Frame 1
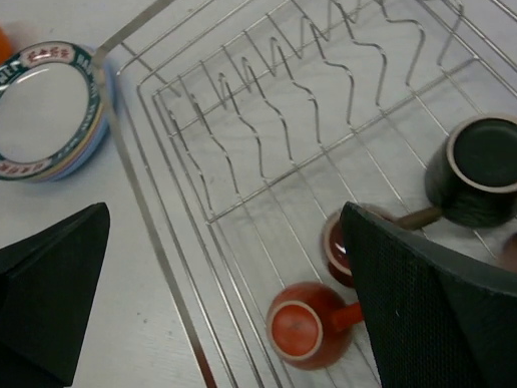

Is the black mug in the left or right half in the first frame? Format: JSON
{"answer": "right"}
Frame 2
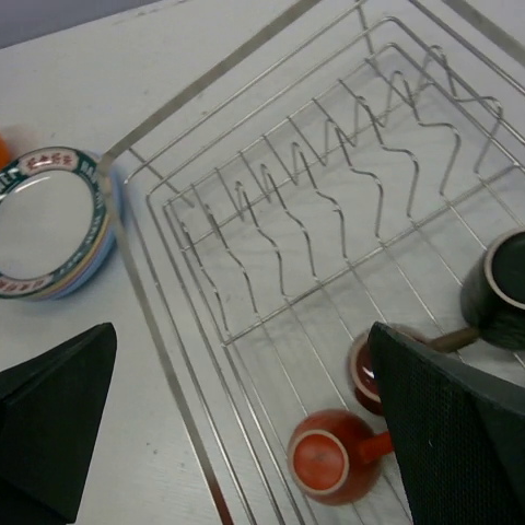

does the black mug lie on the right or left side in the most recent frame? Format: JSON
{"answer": "right"}
